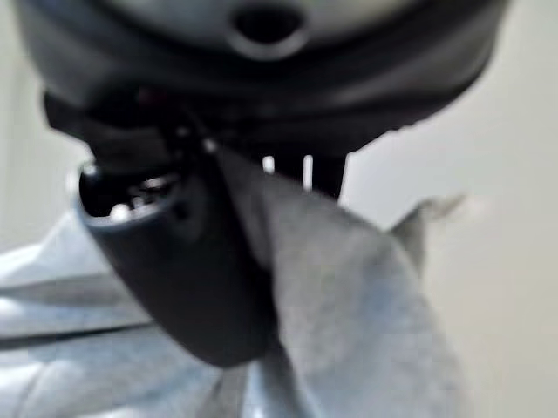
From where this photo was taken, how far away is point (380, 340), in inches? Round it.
3 inches
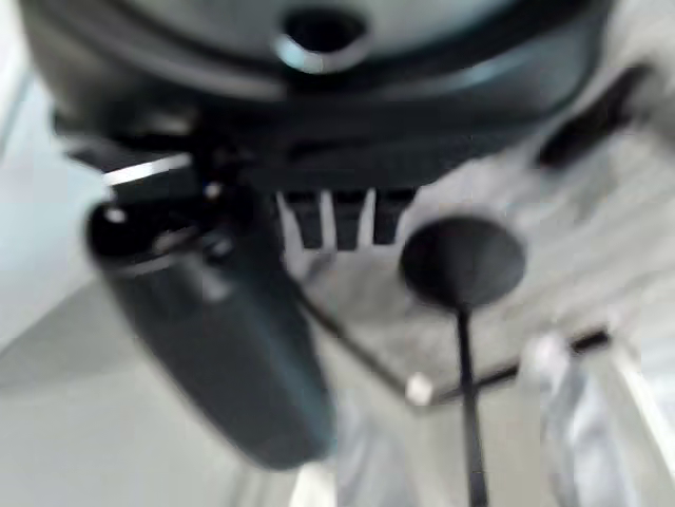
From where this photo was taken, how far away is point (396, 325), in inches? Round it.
34 inches
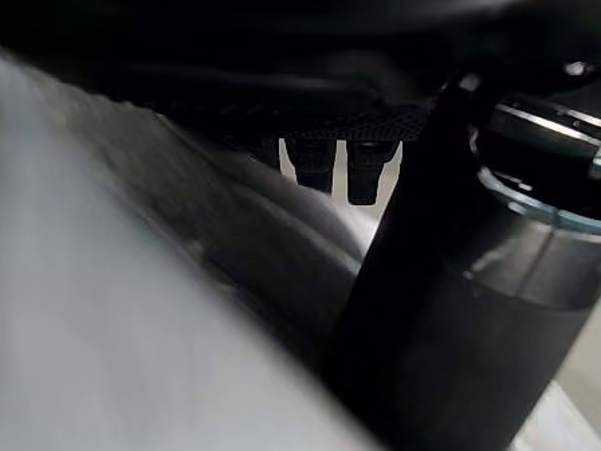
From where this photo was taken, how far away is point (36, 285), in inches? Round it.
4 inches
